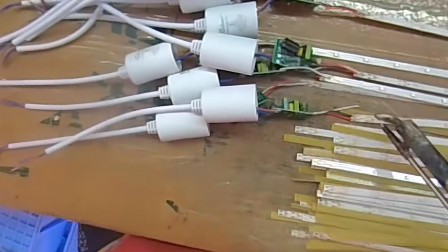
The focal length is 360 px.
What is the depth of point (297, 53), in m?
0.293
